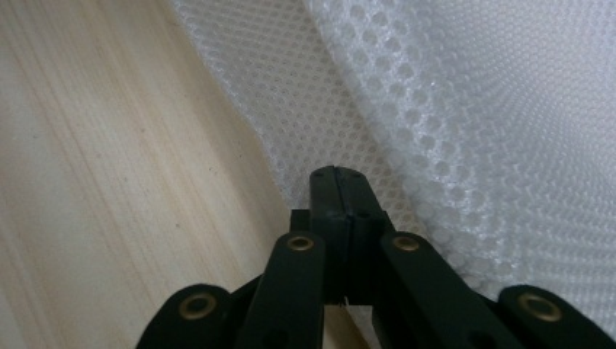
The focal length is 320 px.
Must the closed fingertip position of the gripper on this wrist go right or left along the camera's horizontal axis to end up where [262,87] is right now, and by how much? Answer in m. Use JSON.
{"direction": "left", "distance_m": 0.024}

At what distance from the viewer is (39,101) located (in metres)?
0.107

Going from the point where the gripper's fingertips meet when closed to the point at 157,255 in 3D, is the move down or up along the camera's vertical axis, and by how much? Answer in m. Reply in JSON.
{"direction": "down", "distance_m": 0.020}

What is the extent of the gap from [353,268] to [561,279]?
74mm

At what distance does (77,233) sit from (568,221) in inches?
6.23

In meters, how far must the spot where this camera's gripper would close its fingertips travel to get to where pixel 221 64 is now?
0.062

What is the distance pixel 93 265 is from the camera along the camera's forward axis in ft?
0.330

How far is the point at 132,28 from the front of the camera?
116 mm

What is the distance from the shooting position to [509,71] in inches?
4.73

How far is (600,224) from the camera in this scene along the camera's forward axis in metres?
0.106

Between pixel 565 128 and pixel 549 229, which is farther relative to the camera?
pixel 565 128

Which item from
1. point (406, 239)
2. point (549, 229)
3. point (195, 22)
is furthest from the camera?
point (195, 22)

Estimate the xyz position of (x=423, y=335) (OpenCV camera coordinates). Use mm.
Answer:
(17, 23, 46)

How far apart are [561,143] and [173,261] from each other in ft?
0.467

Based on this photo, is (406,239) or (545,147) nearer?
(406,239)

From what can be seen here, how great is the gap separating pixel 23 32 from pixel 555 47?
202mm

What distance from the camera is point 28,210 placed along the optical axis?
0.101 metres

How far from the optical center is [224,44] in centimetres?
11.3

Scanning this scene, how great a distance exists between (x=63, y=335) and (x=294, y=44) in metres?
0.116

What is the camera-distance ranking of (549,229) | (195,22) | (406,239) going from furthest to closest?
(195,22), (549,229), (406,239)

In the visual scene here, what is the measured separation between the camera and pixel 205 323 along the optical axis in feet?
0.149

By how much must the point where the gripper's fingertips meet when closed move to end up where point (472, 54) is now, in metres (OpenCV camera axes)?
(0.051, -0.050, 0.002)

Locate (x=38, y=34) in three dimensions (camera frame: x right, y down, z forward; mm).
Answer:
(-96, -50, 112)

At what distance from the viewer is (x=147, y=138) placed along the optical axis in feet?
0.360

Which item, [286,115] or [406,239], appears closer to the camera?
[406,239]

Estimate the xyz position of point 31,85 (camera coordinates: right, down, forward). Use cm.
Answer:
(-9.5, -3.1, 10.8)
